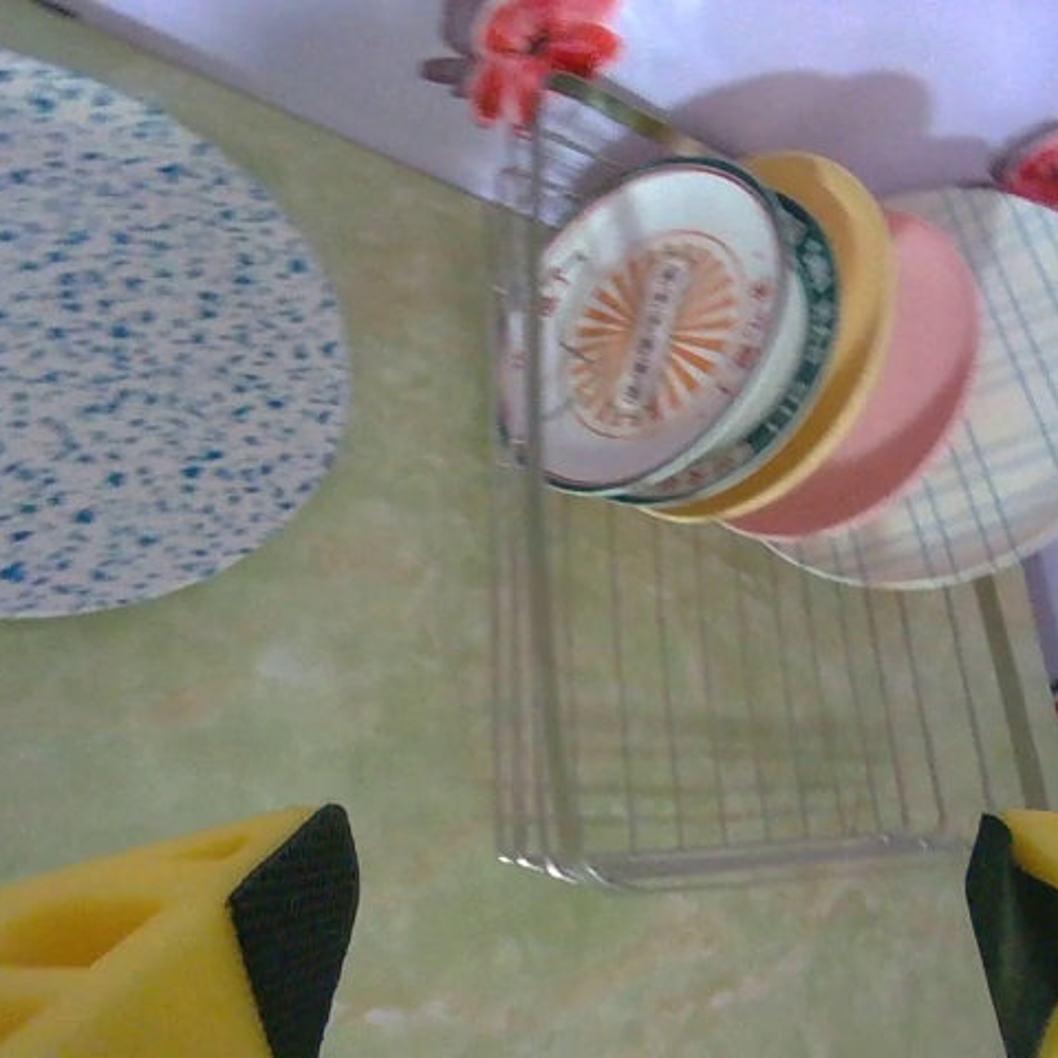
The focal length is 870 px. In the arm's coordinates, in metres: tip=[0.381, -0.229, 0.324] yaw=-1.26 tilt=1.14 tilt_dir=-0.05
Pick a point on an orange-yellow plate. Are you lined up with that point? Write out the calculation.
Orange-yellow plate: pixel (854, 265)
Where the gripper would land if lowered straight down: (149, 927)
Offset right in the picture ≈ 0.187 m
Offset up in the picture ≈ 0.282 m
Picture right, in the arm's axes = (cos(yaw), sin(yaw)) = (cos(-1.26), sin(-1.26)) = (0.306, -0.952)
Picture up, in the arm's axes = (-sin(yaw), cos(yaw)) = (0.952, 0.306)
Move = offset right × picture right + offset up × picture up = 0.187 × (0.306, -0.952) + 0.282 × (0.952, 0.306) = (0.326, -0.092) m
Goal = tip + move = (0.381, -0.229) + (0.326, -0.092) = (0.707, -0.321) m
Length of the move = √(0.326² + (-0.092)²) = 0.339 m
Lined up (within 0.02 m)? 0.339 ≥ 0.02, so no
